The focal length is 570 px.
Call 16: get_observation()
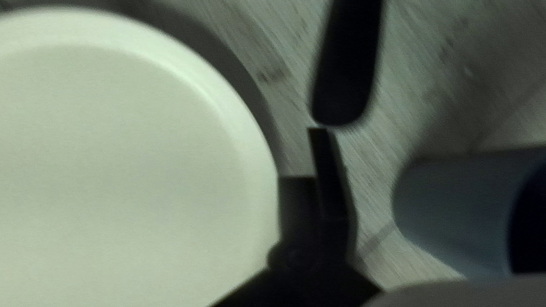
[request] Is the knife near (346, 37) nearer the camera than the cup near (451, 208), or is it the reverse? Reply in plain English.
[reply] Should be the knife.
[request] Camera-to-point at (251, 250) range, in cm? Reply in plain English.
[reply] About 37.4 centimetres.
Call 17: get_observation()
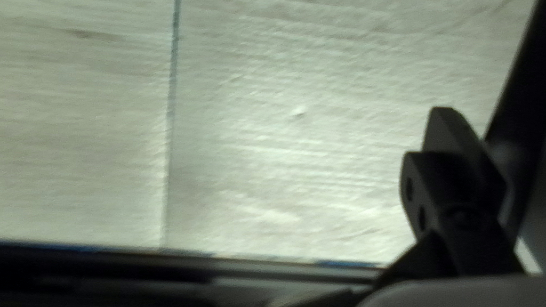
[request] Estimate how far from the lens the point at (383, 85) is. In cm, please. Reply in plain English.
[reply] 29.6 centimetres from the camera.
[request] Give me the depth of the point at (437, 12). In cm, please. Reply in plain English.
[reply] I'd estimate 28.1 centimetres.
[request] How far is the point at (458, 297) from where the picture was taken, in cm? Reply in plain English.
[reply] The depth is 8.1 centimetres.
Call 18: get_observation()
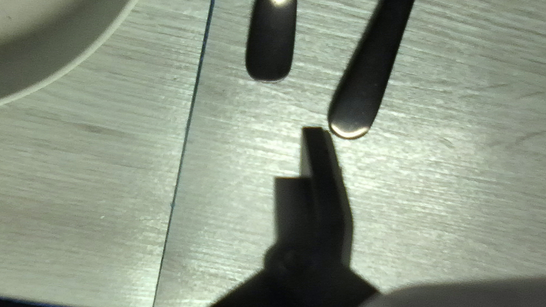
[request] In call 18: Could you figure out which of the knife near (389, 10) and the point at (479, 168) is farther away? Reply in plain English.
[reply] The farther one is the point at (479, 168).
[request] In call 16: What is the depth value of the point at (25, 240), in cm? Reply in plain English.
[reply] Maybe 34.9 centimetres.
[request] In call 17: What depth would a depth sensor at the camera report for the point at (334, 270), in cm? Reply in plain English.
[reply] Depth: 35.0 centimetres.
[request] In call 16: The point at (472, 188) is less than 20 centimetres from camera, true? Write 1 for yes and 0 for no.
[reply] 0
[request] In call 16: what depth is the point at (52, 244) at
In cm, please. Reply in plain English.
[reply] Somewhere near 35.2 centimetres.
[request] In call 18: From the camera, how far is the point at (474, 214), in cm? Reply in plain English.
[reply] Its depth is about 30.3 centimetres.
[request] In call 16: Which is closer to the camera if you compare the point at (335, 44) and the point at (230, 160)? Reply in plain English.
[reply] That's the point at (335, 44).
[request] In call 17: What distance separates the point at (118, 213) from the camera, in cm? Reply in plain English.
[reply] Estimated at 31.7 centimetres.
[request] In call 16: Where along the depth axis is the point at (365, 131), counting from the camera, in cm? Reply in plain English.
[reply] The point at (365, 131) sits about 39.7 centimetres away.
